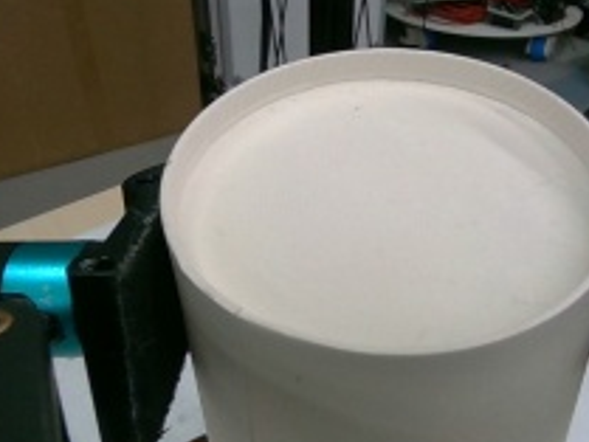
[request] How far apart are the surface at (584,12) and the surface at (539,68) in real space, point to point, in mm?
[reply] 604mm.
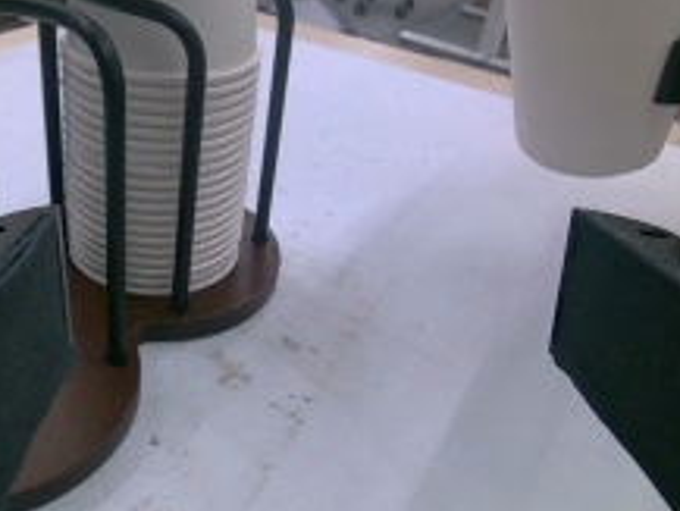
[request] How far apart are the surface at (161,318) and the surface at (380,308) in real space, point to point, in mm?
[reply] 102mm.
